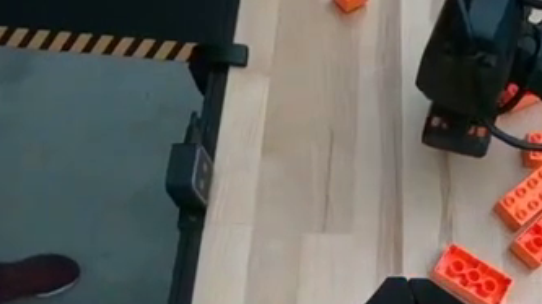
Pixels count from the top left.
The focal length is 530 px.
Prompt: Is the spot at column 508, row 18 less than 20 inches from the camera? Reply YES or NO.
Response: YES

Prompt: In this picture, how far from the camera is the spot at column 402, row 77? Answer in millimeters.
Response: 560

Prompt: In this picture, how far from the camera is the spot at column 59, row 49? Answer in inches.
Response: 68.8

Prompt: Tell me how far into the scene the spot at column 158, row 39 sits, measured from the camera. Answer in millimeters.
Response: 1727

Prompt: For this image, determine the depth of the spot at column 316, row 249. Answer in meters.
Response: 0.478

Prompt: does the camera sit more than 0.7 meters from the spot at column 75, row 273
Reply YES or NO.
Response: YES

